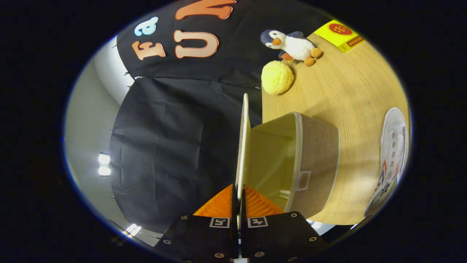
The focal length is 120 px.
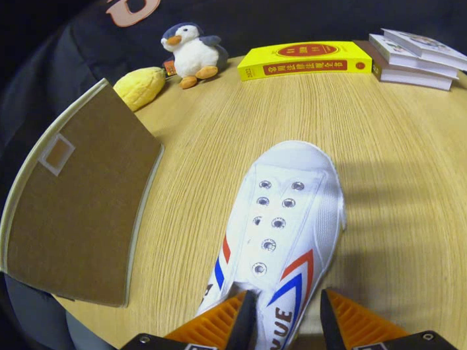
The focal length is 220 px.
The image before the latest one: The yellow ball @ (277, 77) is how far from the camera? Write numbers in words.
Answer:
forty centimetres
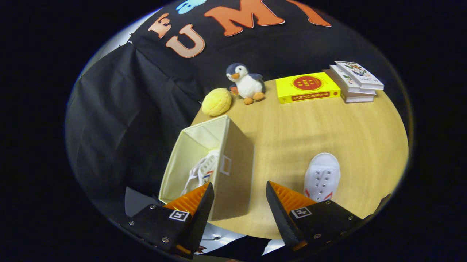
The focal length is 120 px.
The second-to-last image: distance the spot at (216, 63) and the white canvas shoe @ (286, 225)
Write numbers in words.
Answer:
forty-nine centimetres
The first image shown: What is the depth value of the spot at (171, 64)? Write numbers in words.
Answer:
seventy-four centimetres
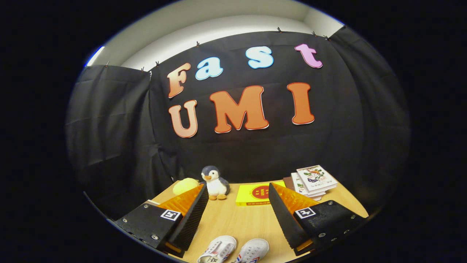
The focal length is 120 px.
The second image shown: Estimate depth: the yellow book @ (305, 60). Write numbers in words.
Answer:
thirty-four centimetres
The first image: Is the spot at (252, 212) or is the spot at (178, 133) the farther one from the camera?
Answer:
the spot at (178, 133)
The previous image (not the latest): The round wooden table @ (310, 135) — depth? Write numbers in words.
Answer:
thirty-one centimetres
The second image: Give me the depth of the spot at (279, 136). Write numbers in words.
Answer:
twenty-six centimetres
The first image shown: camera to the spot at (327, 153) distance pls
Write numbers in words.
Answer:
nineteen centimetres
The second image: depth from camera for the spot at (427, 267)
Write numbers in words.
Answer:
eleven centimetres
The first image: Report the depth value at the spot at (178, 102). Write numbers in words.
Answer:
ninety-three centimetres
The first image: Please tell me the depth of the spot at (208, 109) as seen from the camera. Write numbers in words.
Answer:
ninety-eight centimetres
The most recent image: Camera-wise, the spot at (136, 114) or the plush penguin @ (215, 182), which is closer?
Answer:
the plush penguin @ (215, 182)
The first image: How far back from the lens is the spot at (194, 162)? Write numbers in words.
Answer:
eighty-six centimetres
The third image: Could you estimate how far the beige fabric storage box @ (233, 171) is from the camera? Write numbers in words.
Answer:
twenty-four centimetres
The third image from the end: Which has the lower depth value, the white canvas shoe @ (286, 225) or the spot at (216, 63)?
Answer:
the white canvas shoe @ (286, 225)
